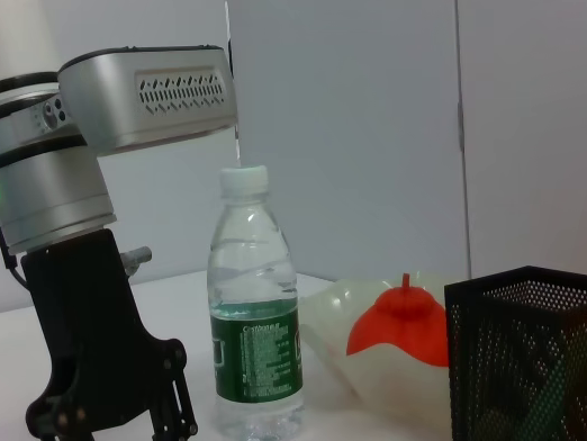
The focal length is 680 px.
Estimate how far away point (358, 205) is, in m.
0.790
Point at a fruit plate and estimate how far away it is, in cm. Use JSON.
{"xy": [395, 385], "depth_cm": 44.0}
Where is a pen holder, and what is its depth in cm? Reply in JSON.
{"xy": [523, 325], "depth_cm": 32.9}
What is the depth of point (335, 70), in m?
0.786
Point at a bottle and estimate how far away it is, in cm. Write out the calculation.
Location: (250, 272)
Opposite edges: (210, 307), (297, 301)
Size in the image = sqrt((297 - 210)^2 + (307 - 301)^2) = 87 px
Real size ≈ 5.7 cm
Depth = focal length * real size / size in the image = 680 * 5.7 / 87 = 44.6 cm
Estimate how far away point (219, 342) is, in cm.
44.1
